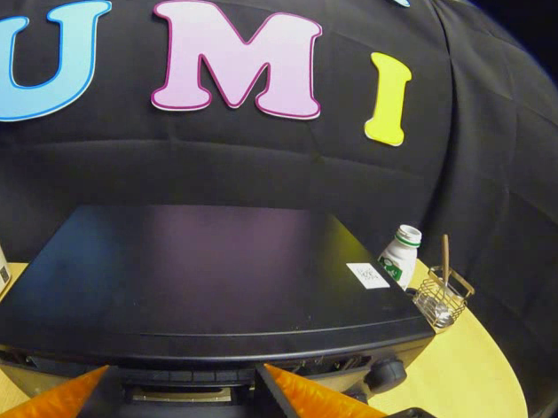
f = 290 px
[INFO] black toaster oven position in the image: <200, 278>
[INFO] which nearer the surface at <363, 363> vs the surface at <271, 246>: the surface at <363, 363>
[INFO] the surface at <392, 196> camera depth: 86.6 cm
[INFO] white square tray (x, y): not in frame
